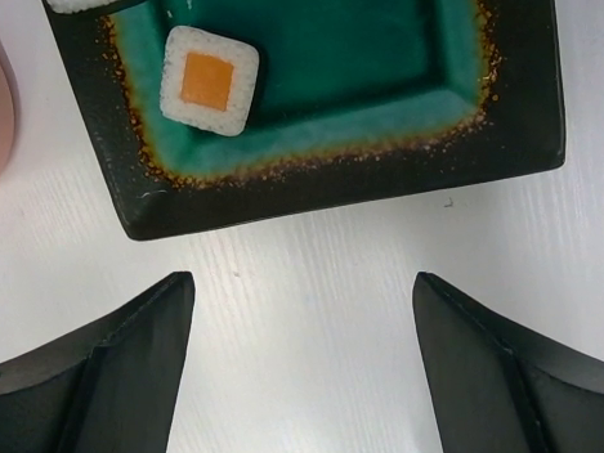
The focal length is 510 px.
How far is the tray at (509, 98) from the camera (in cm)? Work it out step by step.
True size ~ 20.7 cm
Opposite edges: (71, 82), (554, 5)
Apparent size = sqrt((554 - 71)**2 + (82 - 5)**2) = 489 px
Distance = focal length * true size / apparent size = 510 * 20.7 / 489 = 21.6 cm
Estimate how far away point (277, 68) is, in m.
0.228
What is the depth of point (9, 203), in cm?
28.4
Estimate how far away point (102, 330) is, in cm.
9.9
